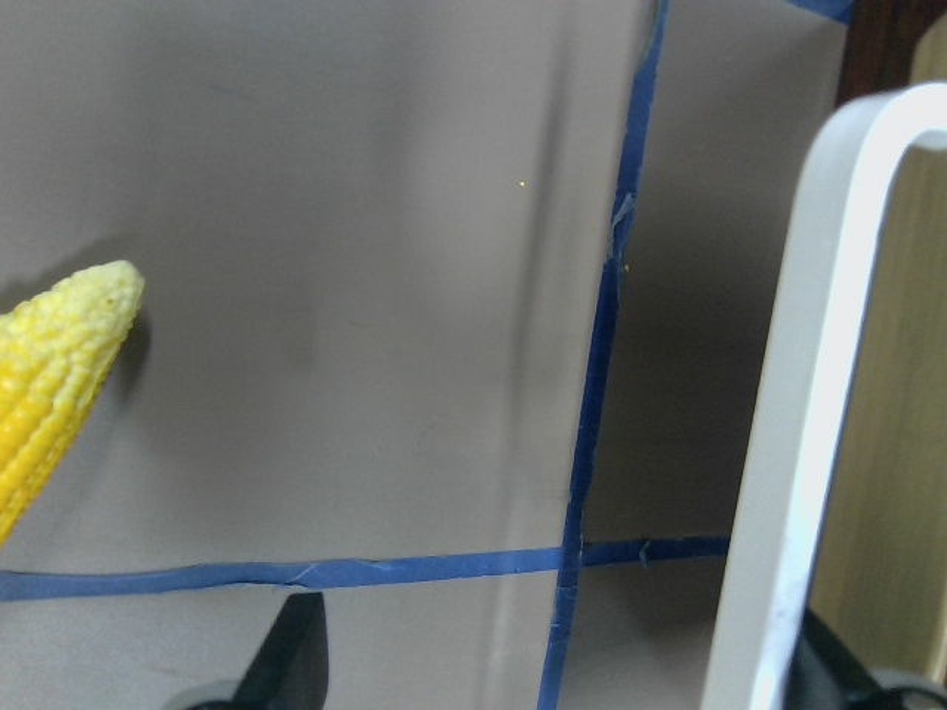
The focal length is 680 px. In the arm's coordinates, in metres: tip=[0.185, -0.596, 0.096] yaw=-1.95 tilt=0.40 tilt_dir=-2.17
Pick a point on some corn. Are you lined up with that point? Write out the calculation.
Corn: pixel (61, 339)
Going straight down, the gripper lands at: (403, 463)
Gap right in the image: about -0.101 m
Gap up in the image: about 0.059 m
Image right, in the arm's axes = (cos(yaw), sin(yaw)) = (cos(-1.95), sin(-1.95)) = (-0.370, -0.929)
Image up, in the arm's axes = (-sin(yaw), cos(yaw)) = (0.929, -0.370)
Move = gap right * image right + gap up * image up = -0.101 * (-0.370, -0.929) + 0.059 * (0.929, -0.370) = (0.092, 0.072) m
New position = tip + move = (0.185, -0.596) + (0.092, 0.072) = (0.277, -0.524) m
Distance to move = sqrt(0.092^2 + 0.072^2) = 0.117 m
Lined up (within 0.02 m)? 0.117 >= 0.02, so no
